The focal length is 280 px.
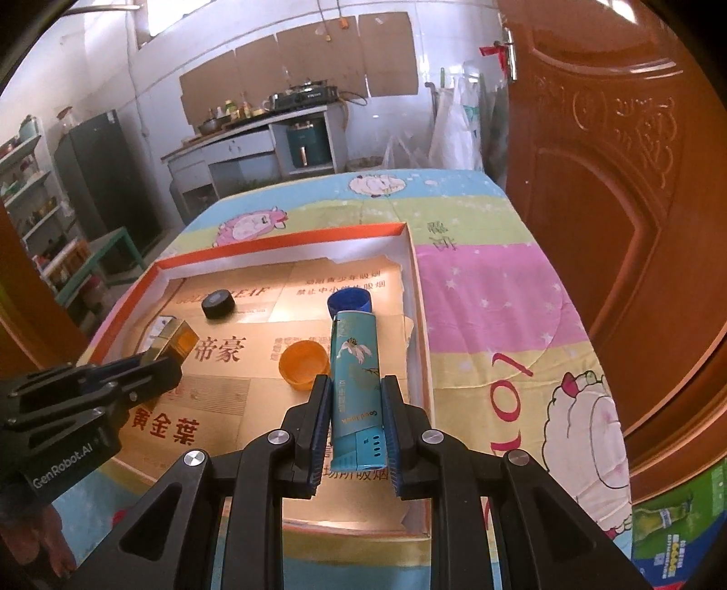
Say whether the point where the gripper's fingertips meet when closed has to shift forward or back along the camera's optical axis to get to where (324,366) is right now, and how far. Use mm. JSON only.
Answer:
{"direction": "forward", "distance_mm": 34}

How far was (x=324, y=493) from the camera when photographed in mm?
121

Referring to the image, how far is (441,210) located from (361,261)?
0.462 ft

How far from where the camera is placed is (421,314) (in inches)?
6.16

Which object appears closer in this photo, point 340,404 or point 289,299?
point 340,404

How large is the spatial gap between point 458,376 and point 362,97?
6.323 feet

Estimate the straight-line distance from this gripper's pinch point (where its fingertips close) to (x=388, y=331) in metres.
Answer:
0.06

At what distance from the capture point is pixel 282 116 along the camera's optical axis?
46.42 inches

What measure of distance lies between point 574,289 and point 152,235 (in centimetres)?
306.6

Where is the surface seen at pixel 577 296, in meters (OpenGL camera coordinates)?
(0.478, 0.031, -0.476)

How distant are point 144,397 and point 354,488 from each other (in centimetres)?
11.6

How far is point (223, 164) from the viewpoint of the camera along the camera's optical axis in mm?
1542

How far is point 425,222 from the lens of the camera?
29.8 centimetres

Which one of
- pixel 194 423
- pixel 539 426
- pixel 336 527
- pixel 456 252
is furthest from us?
pixel 456 252

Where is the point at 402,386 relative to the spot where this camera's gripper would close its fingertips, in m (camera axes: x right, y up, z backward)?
(0.024, -0.007, -0.027)

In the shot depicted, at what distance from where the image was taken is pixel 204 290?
0.26 metres

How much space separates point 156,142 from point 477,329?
9.439 ft

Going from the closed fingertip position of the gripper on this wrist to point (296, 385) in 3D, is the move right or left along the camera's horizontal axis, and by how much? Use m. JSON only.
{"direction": "left", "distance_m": 0.038}

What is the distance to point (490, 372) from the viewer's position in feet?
0.52

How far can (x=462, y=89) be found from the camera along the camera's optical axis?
852 mm

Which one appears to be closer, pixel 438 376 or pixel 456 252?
pixel 438 376

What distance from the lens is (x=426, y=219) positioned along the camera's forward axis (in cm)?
30.3

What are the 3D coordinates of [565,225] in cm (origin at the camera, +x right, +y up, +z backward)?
(47.3, 19.6, -49.1)

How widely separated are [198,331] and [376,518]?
197 mm

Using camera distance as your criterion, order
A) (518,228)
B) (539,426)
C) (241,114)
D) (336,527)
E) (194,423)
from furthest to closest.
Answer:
1. (241,114)
2. (518,228)
3. (194,423)
4. (539,426)
5. (336,527)

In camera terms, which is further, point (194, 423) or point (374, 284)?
point (374, 284)

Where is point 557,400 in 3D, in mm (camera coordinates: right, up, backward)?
(122, -55, -135)
